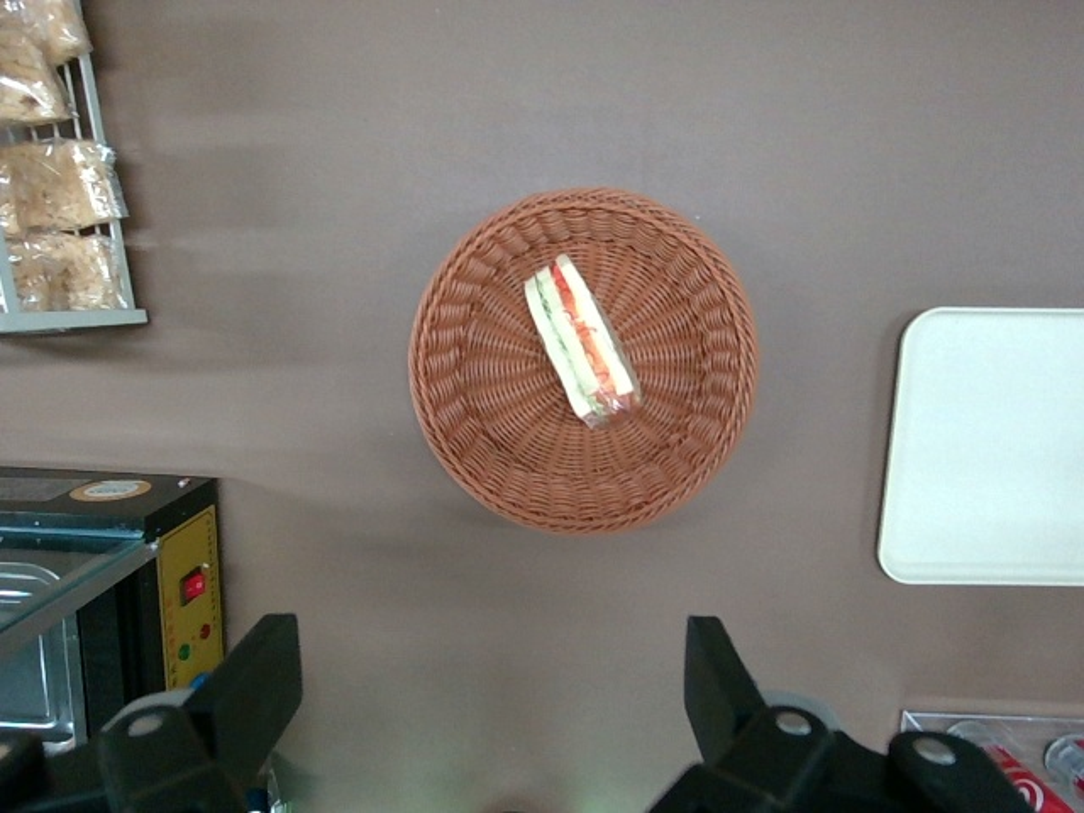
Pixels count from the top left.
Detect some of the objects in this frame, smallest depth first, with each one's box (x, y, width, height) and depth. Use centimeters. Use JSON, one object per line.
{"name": "wrapped sandwich", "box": [525, 254, 117, 175], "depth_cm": 49.6}
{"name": "black yellow toaster oven", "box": [0, 467, 224, 283], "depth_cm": 51.2}
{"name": "bagged bread", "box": [0, 139, 127, 91], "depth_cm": 54.1}
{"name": "bagged bread", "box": [22, 232, 105, 78], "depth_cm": 55.1}
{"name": "gray wire rack", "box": [0, 54, 147, 281], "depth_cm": 55.7}
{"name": "brown wicker basket", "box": [410, 188, 347, 346], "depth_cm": 60.2}
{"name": "white rectangular tray", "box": [879, 308, 205, 278], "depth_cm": 61.7}
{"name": "clear plastic bin", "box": [901, 710, 183, 103], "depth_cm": 66.7}

